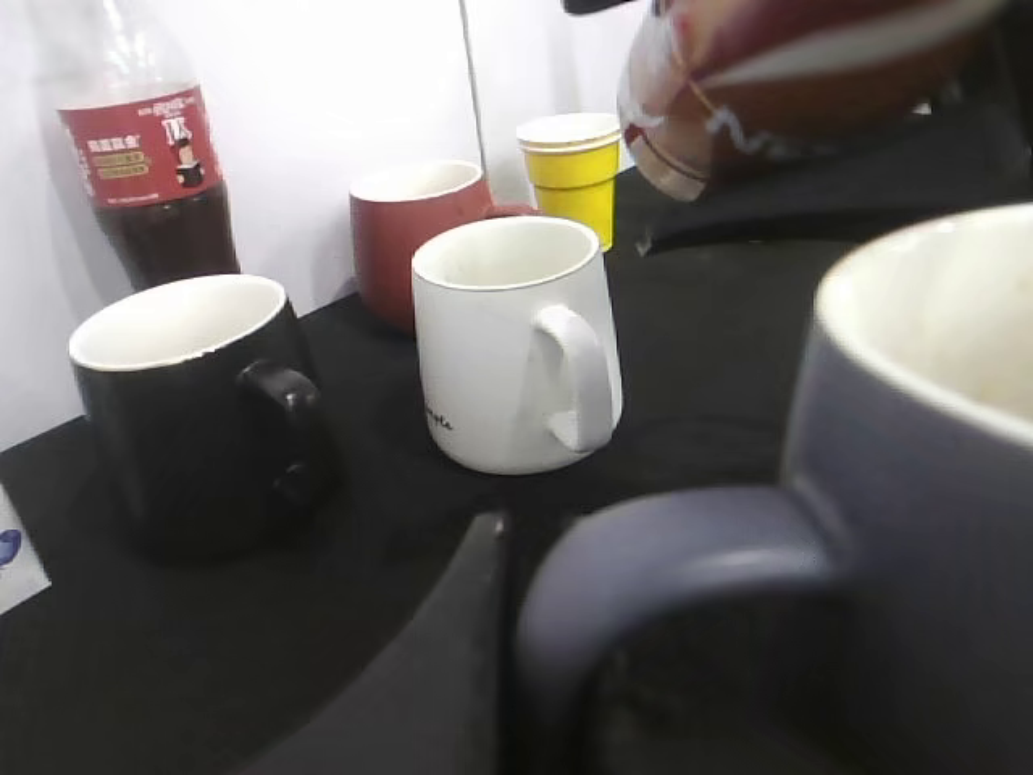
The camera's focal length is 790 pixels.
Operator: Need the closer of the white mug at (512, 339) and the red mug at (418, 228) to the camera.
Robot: the white mug
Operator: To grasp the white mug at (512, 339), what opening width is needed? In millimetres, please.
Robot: approx. 84 millimetres
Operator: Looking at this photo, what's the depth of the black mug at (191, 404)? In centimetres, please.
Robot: approx. 28.4 centimetres
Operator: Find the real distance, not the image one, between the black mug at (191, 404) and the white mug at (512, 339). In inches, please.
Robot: approx. 4.7 inches
